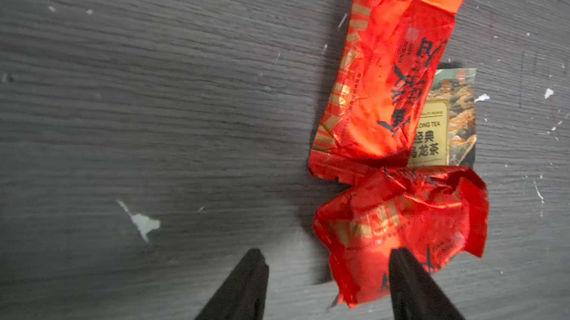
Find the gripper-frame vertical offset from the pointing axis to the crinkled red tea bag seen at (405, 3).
Up by 0.081 meters.

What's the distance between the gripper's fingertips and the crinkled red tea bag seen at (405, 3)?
Around 0.114 meters.

